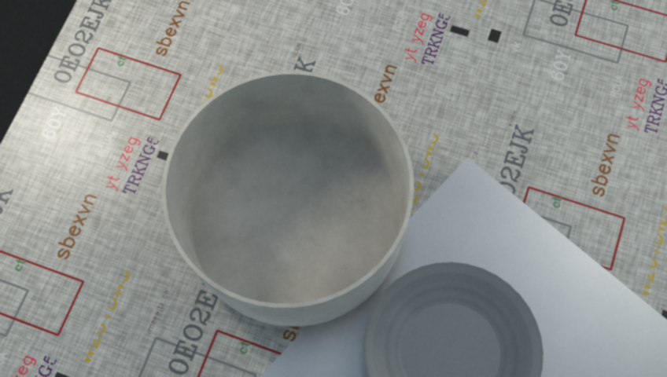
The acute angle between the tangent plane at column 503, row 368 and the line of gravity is 65°.
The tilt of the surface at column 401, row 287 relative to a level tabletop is 31°.
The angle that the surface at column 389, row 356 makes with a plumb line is 62°.
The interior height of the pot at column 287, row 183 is 0.105m.
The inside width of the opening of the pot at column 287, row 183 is 0.215m.
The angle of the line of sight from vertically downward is 20°.
